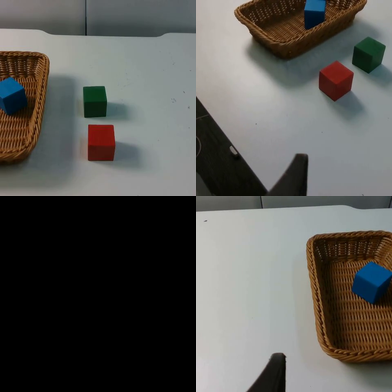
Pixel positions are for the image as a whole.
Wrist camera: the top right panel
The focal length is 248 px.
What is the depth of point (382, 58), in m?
0.590
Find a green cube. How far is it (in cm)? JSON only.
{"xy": [368, 54], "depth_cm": 52.3}
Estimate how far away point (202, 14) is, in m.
0.690
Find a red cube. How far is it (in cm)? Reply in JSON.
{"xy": [336, 80], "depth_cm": 47.1}
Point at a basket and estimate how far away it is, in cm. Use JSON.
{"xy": [282, 45], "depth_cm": 51.5}
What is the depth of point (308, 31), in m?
0.546
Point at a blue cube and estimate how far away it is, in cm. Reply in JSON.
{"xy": [314, 12], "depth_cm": 59.7}
